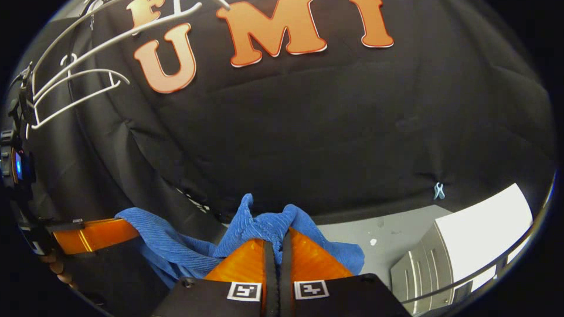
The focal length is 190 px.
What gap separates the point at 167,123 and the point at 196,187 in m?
0.433

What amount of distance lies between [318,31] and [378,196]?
40.18 inches

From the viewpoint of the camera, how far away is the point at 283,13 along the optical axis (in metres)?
0.504

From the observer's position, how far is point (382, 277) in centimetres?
73.7

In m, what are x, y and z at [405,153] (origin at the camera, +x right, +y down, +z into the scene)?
(0.648, -0.023, 0.828)

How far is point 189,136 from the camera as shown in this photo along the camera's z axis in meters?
0.811

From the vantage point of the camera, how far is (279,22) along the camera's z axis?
0.525m

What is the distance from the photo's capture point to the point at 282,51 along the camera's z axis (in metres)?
0.593

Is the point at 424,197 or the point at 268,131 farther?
the point at 424,197

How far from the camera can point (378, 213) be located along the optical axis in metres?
1.096

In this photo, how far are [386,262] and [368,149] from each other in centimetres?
77.9

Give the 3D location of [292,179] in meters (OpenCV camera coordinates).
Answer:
(0.055, 0.117, 0.934)

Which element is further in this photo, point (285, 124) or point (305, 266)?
point (285, 124)

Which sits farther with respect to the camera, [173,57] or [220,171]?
[220,171]

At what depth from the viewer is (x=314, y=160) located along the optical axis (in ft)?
2.831

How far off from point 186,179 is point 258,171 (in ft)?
1.380

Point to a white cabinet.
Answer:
(477, 234)

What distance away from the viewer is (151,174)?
817mm
